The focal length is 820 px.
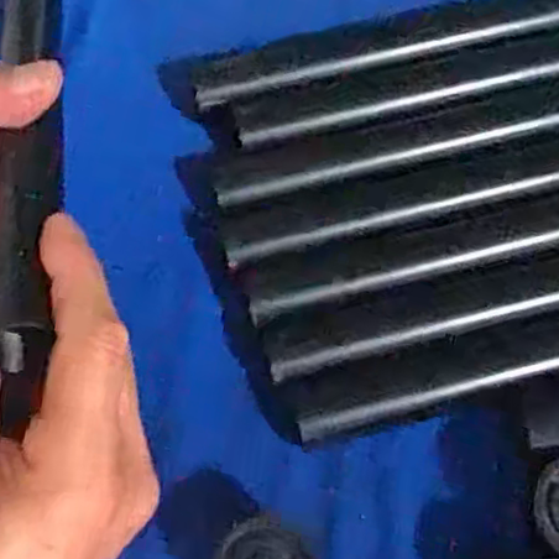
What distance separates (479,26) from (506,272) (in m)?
0.119

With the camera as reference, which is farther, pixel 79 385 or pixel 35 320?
pixel 35 320

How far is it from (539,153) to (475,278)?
0.065 meters

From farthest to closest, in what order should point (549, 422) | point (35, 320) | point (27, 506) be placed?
point (549, 422) > point (35, 320) > point (27, 506)

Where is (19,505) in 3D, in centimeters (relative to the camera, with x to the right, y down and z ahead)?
(-7.3, 6.3, 22.8)

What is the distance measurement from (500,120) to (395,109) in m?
0.045

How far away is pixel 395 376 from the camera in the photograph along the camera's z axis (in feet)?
1.009

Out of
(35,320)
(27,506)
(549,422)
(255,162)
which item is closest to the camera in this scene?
(27,506)

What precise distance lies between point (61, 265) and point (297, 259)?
0.343 ft

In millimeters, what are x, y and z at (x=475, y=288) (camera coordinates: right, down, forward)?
(77, 4, 322)

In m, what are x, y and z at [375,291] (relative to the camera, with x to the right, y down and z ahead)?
(0.038, 0.005, 0.322)

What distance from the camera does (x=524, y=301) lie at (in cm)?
32.0

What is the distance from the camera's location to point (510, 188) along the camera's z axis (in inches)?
13.34

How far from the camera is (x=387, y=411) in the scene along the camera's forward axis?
0.995ft

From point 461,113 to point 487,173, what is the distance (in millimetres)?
30

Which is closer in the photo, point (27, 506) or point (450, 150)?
point (27, 506)

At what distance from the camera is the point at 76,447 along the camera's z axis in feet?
0.752

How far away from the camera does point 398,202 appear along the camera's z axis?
0.338 meters

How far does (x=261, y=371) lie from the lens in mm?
310

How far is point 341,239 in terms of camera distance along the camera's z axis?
1.088ft

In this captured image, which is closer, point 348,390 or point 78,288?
point 78,288

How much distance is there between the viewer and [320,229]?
332 mm

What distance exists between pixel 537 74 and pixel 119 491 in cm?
25.0
